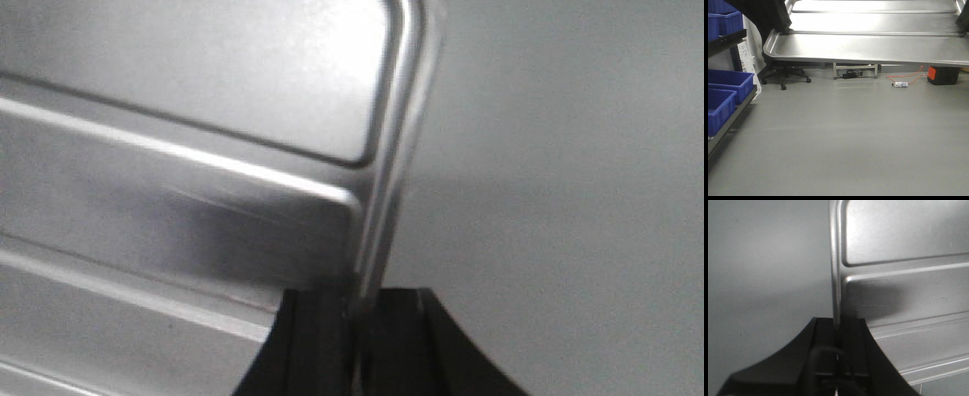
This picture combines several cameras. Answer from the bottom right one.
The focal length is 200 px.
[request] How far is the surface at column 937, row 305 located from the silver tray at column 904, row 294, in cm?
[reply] Approximately 2.9 cm.
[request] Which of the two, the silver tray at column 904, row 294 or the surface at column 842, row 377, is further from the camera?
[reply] The silver tray at column 904, row 294, by depth.
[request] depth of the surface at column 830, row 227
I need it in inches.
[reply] The depth is 4.5 in.
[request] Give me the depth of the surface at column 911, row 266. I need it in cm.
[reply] 12.5 cm from the camera.
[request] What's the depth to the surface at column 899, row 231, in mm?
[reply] Roughly 115 mm from the viewpoint.
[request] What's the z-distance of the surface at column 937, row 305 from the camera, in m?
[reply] The depth is 0.139 m.
